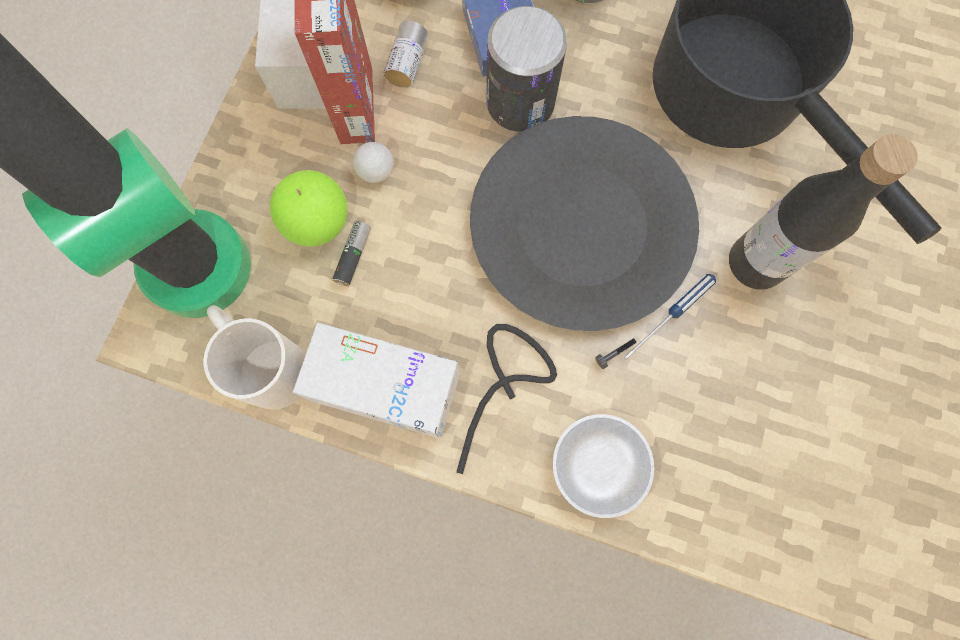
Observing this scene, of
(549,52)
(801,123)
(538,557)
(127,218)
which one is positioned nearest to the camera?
(127,218)

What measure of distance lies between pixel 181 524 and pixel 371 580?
1.357ft

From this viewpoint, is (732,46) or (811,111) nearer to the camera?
(811,111)

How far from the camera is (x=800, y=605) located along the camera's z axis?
0.604m

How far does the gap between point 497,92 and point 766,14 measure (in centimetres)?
32.3

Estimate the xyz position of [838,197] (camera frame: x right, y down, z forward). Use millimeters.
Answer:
(271, -93, 504)

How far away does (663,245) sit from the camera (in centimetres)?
67.4

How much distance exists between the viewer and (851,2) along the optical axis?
2.469ft

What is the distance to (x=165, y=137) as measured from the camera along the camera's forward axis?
159.0 centimetres

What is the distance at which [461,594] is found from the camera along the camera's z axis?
1353 millimetres

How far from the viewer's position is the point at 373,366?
1.910 feet

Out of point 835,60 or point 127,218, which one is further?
point 835,60

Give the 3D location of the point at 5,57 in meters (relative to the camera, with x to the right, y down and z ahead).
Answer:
(-0.272, -0.150, 0.382)

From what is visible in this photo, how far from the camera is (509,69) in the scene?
2.004 ft

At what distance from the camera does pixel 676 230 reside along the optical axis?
2.214ft

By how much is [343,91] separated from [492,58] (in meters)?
0.141

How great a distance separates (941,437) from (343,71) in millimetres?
656
